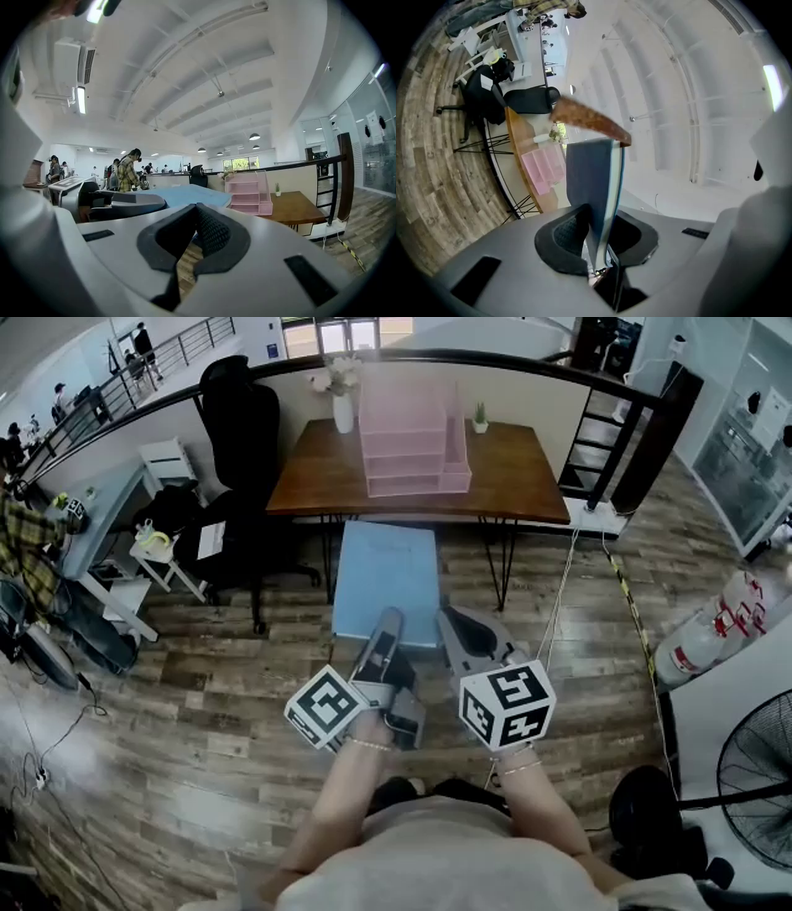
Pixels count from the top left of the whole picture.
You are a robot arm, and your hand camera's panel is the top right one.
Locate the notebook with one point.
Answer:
[591, 179]

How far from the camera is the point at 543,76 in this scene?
0.956 meters
